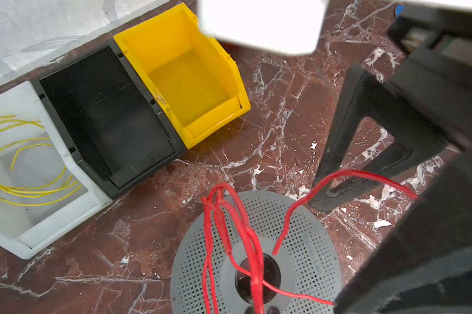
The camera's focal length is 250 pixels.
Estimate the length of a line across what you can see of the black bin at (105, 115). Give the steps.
Actual size ≈ 18.2 cm
Opposite edges: (71, 63), (146, 175)
Size in the image = √((146 - 71)² + (175 - 63)²) = 135 px
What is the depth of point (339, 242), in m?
0.375
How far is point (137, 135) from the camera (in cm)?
40.0
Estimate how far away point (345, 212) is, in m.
0.388
